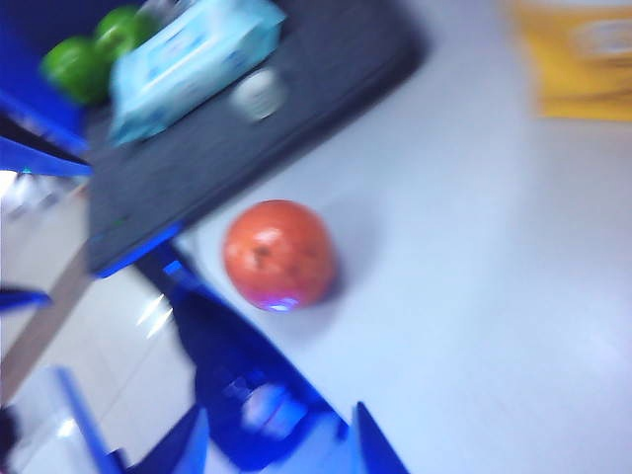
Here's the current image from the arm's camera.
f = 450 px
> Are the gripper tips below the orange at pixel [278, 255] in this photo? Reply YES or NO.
YES
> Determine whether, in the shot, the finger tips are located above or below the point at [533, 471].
above
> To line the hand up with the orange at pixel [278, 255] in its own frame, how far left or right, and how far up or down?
left 22 mm, down 76 mm
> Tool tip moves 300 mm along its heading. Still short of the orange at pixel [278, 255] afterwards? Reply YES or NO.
NO
